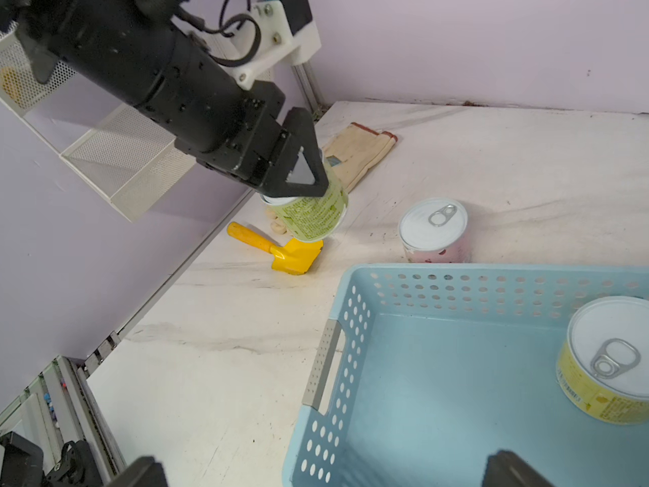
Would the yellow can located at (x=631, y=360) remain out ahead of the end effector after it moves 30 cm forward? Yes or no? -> no
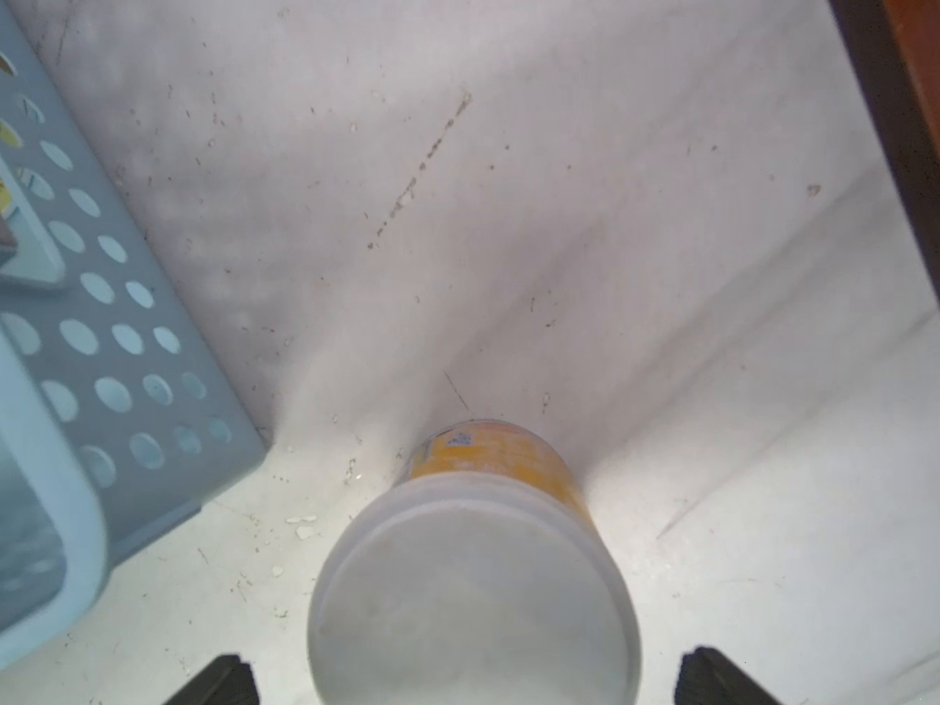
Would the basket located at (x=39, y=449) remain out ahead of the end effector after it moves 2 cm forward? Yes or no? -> no
